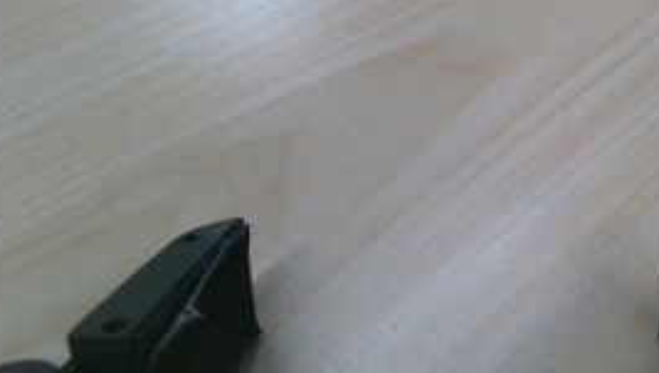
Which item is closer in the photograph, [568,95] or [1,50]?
[568,95]

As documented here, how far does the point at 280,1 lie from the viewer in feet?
0.518

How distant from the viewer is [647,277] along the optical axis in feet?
0.349

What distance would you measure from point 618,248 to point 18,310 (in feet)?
0.424

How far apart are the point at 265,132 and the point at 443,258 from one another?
5.4 centimetres

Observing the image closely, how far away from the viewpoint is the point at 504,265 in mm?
112

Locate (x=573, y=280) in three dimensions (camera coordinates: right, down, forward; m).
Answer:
(0.052, 0.020, 0.108)

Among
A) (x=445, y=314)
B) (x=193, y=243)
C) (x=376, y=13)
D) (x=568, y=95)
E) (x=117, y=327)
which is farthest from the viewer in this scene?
(x=376, y=13)

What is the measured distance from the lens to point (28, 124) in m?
0.145

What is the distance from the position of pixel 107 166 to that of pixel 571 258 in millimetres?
110

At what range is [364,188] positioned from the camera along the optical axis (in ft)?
0.411

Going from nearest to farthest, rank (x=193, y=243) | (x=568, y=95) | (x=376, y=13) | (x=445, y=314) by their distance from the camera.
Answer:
(x=193, y=243)
(x=445, y=314)
(x=568, y=95)
(x=376, y=13)

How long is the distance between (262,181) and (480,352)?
0.205ft

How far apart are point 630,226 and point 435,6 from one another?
0.263 ft

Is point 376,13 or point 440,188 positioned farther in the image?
point 376,13

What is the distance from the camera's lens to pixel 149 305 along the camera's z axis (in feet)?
0.220

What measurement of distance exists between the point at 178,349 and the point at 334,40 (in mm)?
102

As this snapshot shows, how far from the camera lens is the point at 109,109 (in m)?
0.145

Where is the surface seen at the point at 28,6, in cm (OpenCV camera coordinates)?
(-8.3, -5.0, 16.7)

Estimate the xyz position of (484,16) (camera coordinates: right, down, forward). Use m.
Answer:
(0.044, -0.047, 0.147)

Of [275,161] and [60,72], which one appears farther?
[60,72]

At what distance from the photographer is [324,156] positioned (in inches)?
5.15

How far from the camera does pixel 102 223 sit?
0.423 ft
